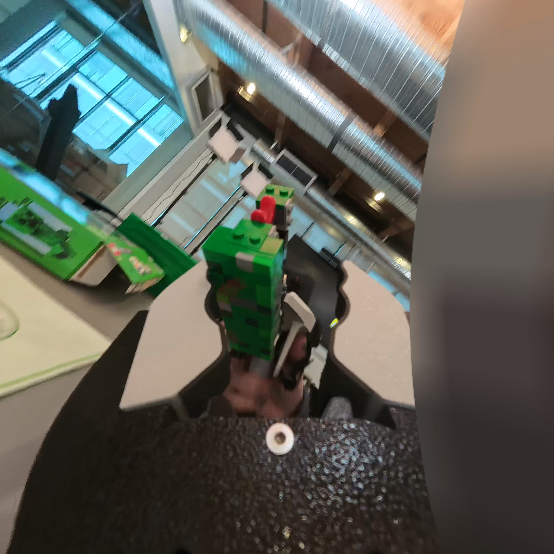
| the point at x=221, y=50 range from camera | 255 centimeters |
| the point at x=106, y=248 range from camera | 34 centimeters |
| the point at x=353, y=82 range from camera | 267 centimeters |
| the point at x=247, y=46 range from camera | 234 centimeters |
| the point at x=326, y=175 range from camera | 407 centimeters |
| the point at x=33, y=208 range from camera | 31 centimeters |
